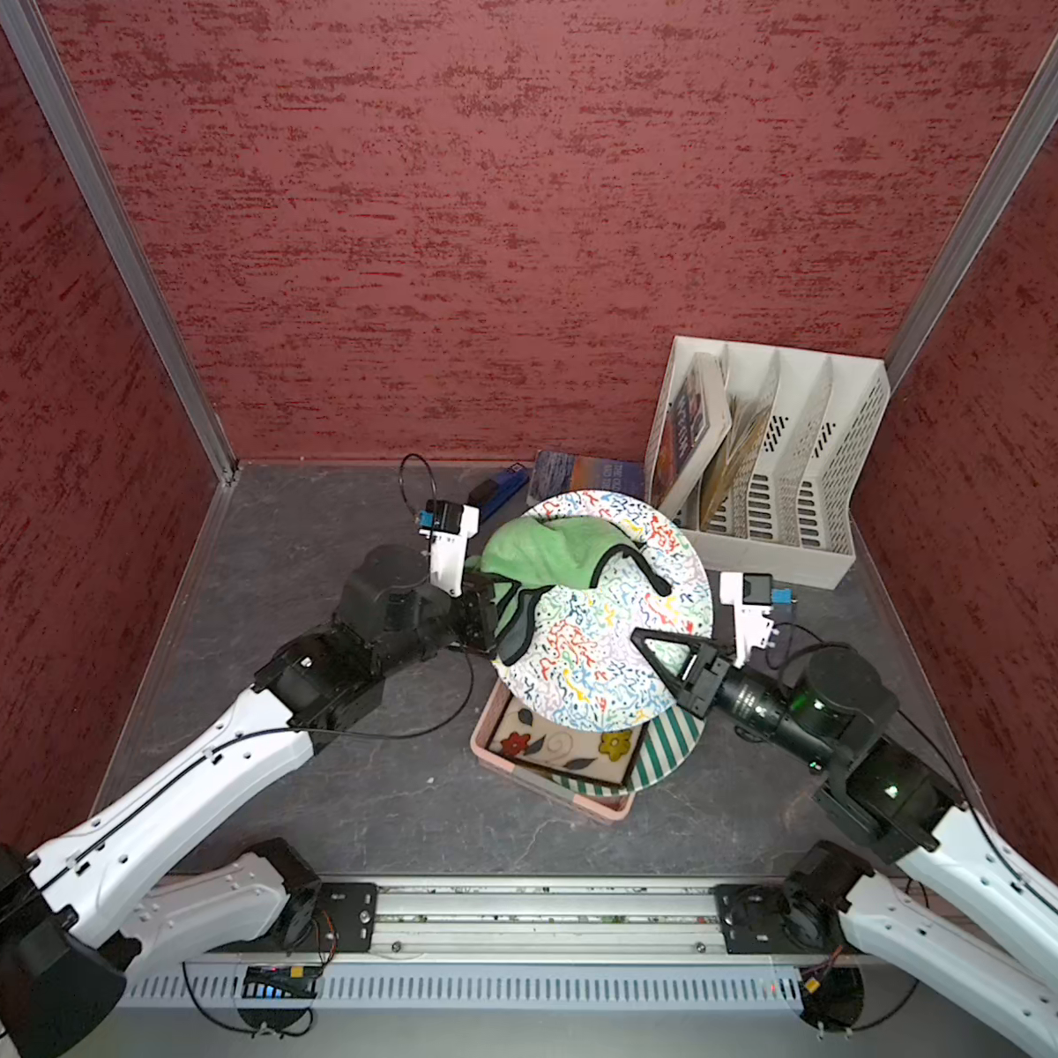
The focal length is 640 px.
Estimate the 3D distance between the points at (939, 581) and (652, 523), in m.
0.621
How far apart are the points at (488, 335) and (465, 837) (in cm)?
74.6
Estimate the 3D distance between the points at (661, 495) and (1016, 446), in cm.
47.9
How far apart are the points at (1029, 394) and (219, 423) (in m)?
1.262
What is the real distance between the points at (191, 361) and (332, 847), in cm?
80.0
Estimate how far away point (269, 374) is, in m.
1.110
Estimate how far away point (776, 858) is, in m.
0.803
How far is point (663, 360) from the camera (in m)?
1.076
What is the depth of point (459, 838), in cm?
81.5
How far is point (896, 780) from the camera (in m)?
0.526
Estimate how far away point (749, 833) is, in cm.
82.3
